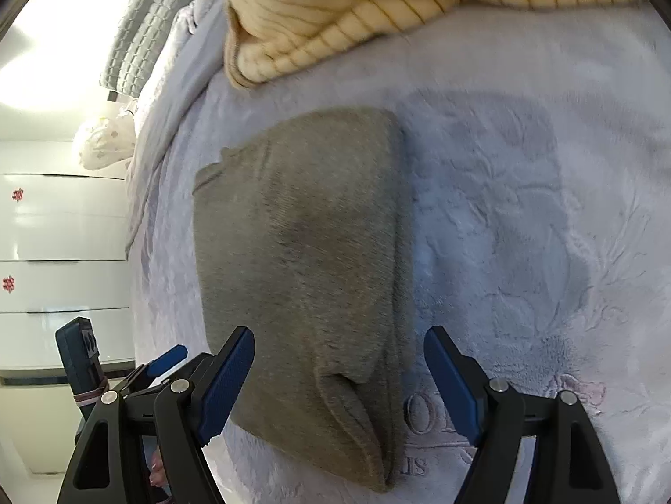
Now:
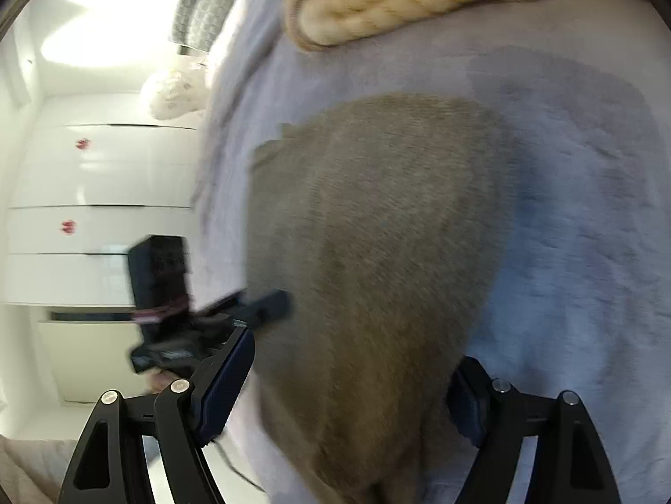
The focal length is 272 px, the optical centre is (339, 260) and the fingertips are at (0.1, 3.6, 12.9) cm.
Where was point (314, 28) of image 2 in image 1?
[250, 68]
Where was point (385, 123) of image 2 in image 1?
[316, 129]
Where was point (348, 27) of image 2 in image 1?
[277, 66]
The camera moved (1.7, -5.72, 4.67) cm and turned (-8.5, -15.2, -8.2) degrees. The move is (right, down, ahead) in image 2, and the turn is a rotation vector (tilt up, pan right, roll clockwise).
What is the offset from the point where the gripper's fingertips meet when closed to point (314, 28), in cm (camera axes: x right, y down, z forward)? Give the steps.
In image 1: (250, 68)
Lens distortion: too large to triangulate
Depth: about 17.4 cm
Right of the camera: about -2.1 cm
Down from the camera: about -20.4 cm
Offset = (right, down, depth) - fingertips = (-2.1, -20.4, 17.4) - (0.1, 3.6, 12.9) = (-2.2, -24.0, 4.5) cm
Between the fingers? no
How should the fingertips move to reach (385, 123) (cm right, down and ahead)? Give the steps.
In image 1: (316, 129)
Lens distortion: too large to triangulate
Depth: about 11.9 cm
Right of the camera: about 2.3 cm
Down from the camera: about -6.7 cm
Offset = (right, down, depth) - fingertips = (2.3, -6.7, 11.9) - (0.1, 3.6, 12.9) = (2.2, -10.3, -1.0) cm
Between the fingers? no
